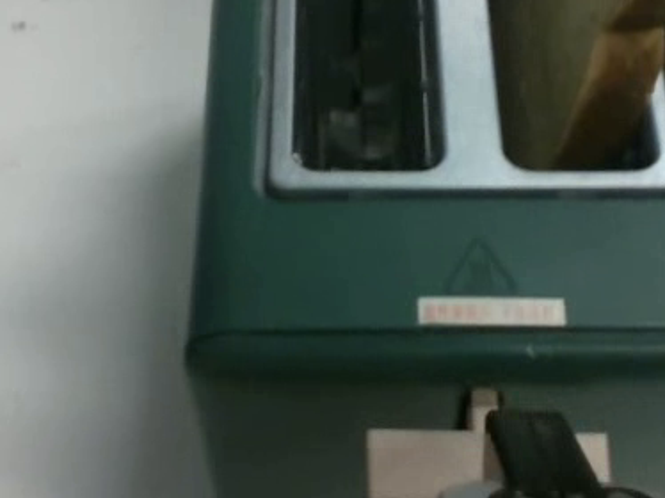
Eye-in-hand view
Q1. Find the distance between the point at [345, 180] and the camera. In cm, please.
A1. 23.9

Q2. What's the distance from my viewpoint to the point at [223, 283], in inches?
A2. 9.0

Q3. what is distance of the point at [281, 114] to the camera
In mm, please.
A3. 250

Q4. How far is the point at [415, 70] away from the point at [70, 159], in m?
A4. 0.192

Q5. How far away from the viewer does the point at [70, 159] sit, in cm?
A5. 44.6

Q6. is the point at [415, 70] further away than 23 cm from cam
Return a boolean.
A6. true

